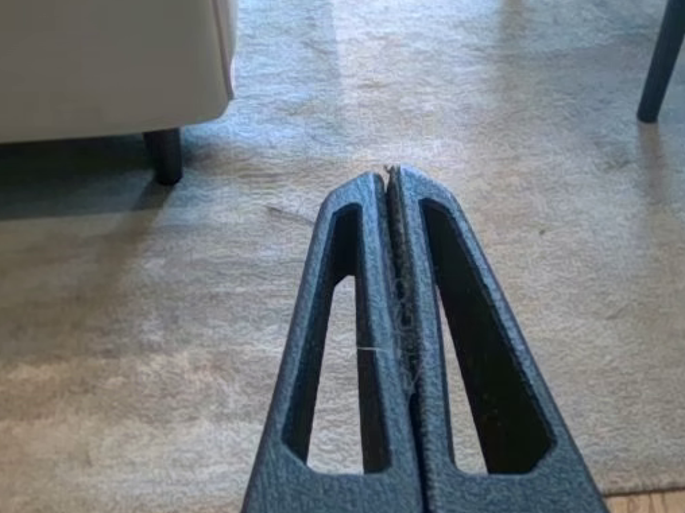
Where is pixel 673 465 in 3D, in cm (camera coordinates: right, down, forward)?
(30.9, 19.6, 82.4)

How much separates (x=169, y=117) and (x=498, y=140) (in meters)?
0.43

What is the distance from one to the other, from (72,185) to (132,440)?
1.242 feet

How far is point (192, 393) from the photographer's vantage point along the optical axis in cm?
88.5

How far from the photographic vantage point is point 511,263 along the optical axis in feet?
3.22

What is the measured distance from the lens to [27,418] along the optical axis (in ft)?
2.86

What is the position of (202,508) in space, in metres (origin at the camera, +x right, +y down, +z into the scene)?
(-0.131, 0.235, 0.809)

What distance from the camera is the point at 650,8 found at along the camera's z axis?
1287 millimetres

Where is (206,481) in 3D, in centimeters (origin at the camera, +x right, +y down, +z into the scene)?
(-13.0, 21.4, 82.4)

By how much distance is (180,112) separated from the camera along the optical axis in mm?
922

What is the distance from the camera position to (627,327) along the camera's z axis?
3.030ft

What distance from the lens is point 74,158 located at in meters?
1.11

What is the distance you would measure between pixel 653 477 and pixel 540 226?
319 mm

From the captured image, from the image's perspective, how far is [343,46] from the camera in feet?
4.10

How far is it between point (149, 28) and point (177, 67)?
0.173 ft

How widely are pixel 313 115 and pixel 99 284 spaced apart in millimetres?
371

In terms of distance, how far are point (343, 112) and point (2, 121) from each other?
443 mm

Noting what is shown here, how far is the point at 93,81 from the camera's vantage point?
0.88 metres
